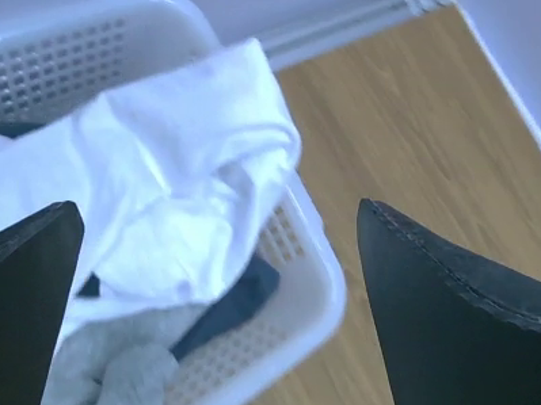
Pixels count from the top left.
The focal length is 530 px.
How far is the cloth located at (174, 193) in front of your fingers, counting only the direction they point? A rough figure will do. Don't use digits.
nine centimetres

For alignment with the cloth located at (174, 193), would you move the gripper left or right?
left

